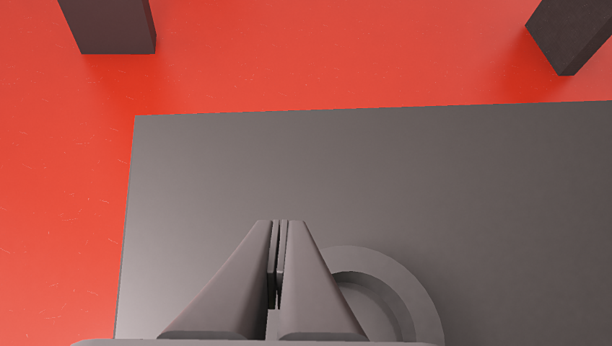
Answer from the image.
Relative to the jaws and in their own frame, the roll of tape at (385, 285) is 63 mm right, 87 mm down and 64 mm forward.
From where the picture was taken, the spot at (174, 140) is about 328 mm away.
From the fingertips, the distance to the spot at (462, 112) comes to 289 mm.
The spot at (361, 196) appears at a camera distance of 321 mm.
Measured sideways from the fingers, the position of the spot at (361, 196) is 55 mm right.
